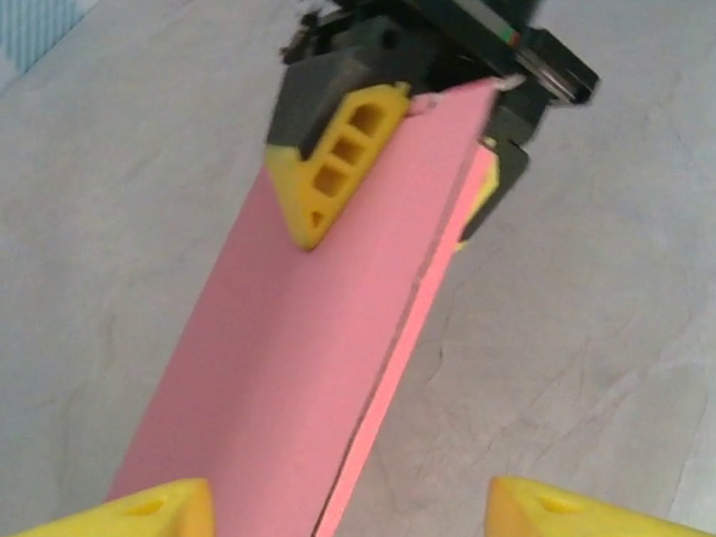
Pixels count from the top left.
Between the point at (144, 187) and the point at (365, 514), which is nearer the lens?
the point at (365, 514)
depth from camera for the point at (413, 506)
301 millimetres
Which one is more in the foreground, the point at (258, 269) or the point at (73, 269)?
the point at (258, 269)
